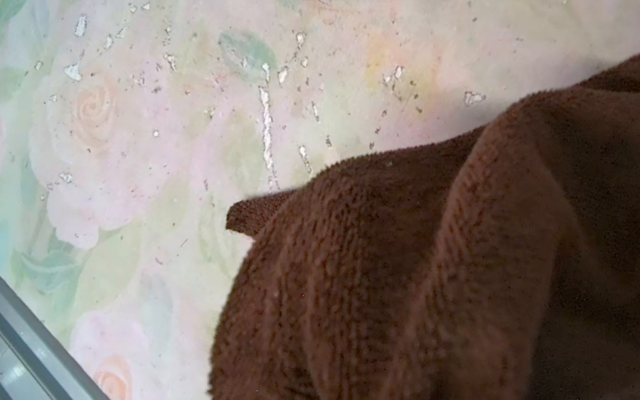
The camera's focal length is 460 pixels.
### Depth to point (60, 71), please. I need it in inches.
Roughly 10.9 inches.

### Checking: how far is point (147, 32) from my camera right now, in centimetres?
Roughly 23.8 centimetres.

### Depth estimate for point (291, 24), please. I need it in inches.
Roughly 7.5 inches.

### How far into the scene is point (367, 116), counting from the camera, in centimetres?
Roughly 17.1 centimetres.

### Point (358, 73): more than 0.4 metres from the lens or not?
No.

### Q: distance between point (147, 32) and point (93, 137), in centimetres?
Roughly 6.2 centimetres.

